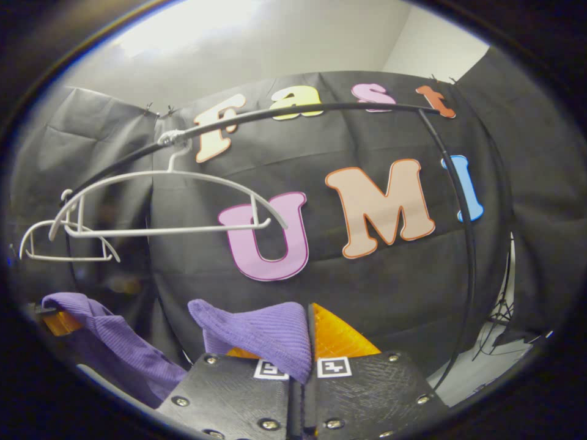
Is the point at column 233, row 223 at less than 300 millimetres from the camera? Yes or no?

no

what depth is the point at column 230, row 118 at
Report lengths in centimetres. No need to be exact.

26

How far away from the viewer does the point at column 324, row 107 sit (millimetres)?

262

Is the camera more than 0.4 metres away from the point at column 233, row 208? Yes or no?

yes

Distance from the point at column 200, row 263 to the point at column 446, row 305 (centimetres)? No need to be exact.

87

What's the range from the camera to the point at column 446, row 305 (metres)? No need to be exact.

0.46

